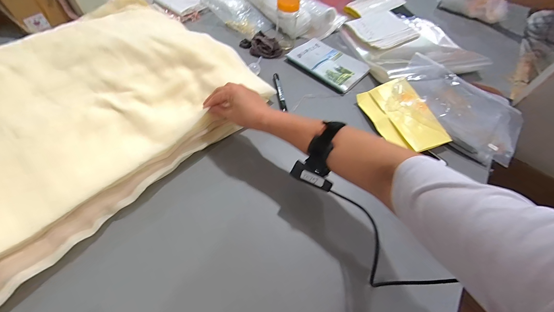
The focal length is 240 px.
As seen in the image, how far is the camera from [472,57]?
0.696 meters

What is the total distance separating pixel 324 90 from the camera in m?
0.608

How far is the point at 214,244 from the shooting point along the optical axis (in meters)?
0.411

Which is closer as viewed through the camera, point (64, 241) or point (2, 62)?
point (64, 241)

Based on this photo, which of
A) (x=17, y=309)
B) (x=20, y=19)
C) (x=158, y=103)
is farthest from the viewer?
(x=20, y=19)

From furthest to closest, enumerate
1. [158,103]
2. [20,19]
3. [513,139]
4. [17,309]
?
1. [20,19]
2. [513,139]
3. [158,103]
4. [17,309]

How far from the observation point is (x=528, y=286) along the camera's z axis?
17.6 cm

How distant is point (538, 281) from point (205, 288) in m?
0.394

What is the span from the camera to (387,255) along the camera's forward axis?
399mm

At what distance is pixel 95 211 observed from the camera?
393 mm

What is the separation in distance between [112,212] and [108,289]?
0.118 meters

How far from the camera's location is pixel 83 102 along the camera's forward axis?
0.467 metres

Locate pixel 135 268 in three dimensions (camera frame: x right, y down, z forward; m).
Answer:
(-0.219, 0.174, 0.366)

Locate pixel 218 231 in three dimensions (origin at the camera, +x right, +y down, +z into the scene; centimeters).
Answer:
(-10.3, 13.4, 41.7)

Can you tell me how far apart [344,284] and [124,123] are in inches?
19.20

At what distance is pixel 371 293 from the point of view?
369mm

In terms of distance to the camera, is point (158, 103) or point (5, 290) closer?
point (5, 290)

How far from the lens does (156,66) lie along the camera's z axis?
0.516m

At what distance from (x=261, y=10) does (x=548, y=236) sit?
851 millimetres

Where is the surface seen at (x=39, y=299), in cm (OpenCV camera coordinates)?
(-33.3, 20.1, 33.0)

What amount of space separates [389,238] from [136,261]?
411mm

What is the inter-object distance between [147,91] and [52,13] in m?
2.001

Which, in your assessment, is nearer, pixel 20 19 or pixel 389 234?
pixel 389 234
